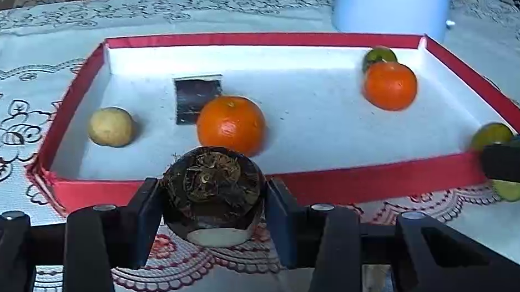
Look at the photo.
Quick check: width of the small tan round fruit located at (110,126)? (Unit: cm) The small tan round fruit located at (110,126) measures 2.9 cm across.
